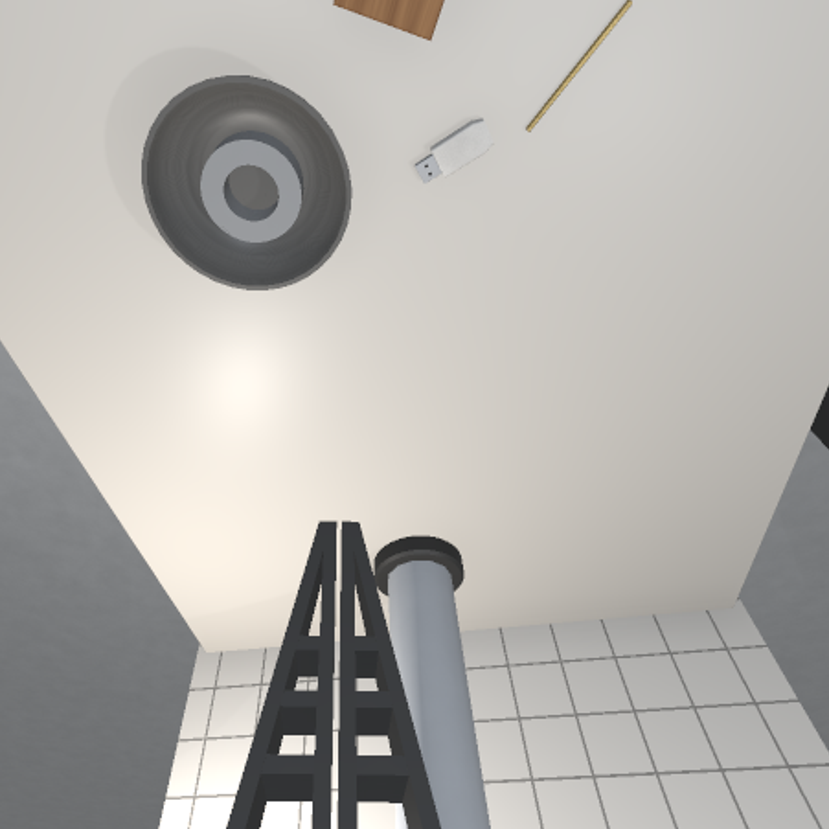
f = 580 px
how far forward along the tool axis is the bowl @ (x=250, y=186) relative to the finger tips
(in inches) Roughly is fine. approx. 11 in
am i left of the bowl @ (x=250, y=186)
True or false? false
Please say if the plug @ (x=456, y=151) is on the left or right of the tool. right
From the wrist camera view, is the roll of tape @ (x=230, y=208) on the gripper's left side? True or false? true
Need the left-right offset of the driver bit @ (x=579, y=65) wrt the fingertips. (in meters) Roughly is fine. 0.12 m right
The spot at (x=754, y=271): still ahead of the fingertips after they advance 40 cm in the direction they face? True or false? false
